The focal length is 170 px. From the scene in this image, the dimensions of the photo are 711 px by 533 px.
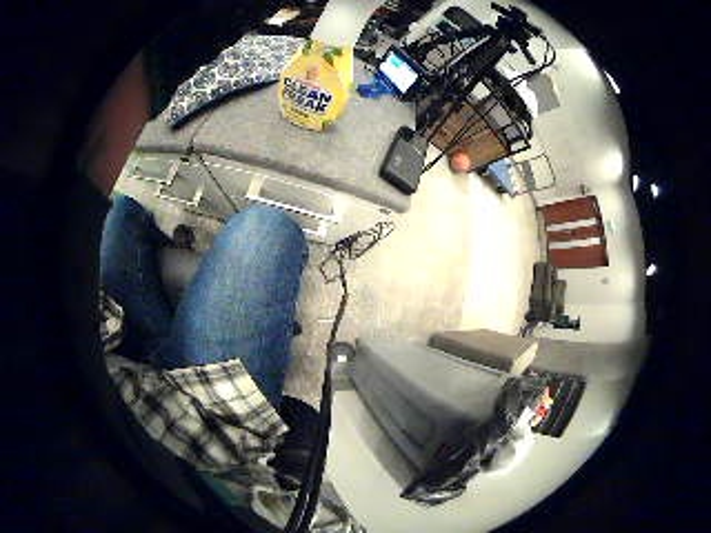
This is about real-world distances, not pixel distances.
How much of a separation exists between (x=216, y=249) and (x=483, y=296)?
1845mm

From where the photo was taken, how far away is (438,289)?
109.7 cm

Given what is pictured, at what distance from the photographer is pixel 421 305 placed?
102.0cm

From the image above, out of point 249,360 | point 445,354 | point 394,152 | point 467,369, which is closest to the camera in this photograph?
point 249,360

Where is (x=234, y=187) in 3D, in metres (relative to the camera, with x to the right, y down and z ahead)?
(-0.252, -0.138, 0.268)

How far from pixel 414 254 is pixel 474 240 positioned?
783mm

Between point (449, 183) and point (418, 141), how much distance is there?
130.2cm

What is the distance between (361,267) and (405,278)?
0.976ft

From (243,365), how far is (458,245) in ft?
4.80

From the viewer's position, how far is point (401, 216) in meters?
1.04

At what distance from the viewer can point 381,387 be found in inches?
20.73

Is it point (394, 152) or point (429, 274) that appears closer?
point (394, 152)

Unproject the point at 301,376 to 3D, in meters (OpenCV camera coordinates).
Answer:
(-0.300, 0.604, 0.699)

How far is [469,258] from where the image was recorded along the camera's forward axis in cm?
129.8

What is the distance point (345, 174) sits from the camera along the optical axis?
0.778ft

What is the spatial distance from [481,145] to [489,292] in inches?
54.80

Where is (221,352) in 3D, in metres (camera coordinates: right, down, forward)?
(-0.164, 0.112, 0.140)

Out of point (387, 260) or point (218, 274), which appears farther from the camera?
point (387, 260)

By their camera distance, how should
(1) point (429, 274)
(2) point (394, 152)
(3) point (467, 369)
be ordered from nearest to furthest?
(2) point (394, 152), (3) point (467, 369), (1) point (429, 274)

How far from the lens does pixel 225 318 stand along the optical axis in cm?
15.0

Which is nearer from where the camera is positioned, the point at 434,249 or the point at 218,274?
the point at 218,274

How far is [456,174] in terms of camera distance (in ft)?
4.53

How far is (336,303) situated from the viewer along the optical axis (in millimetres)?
787
